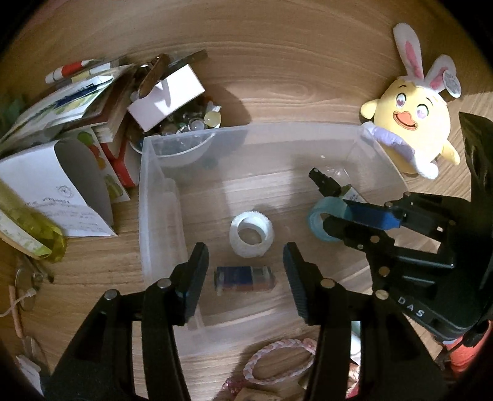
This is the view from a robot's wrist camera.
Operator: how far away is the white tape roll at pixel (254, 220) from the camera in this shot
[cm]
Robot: 16.9 centimetres
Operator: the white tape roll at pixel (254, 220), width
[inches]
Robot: 1.5 inches
